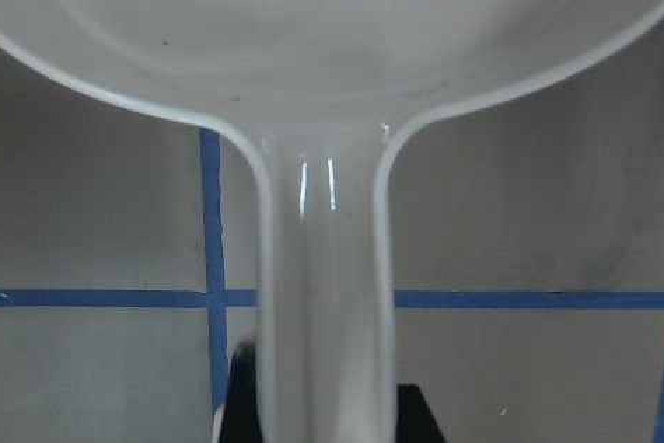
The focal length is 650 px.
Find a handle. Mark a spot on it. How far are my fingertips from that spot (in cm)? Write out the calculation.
Where the fingertips would meet: at (324, 427), depth ≈ 16.0 cm
Handle: at (327, 393), depth ≈ 14.4 cm
Forward = object depth − fingertip depth = 14.4 − 16.0 = -1.6 cm
Right of the fingertips ≈ -0.1 cm
Down from the fingertips ≈ -1.3 cm
Straight-line distance = √(forward² + right² + down²) = √((-1.6)² + (-0.1)² + (-1.3)²) = 2.1 cm
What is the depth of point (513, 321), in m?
0.343
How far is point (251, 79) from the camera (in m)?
0.213
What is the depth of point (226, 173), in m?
0.333
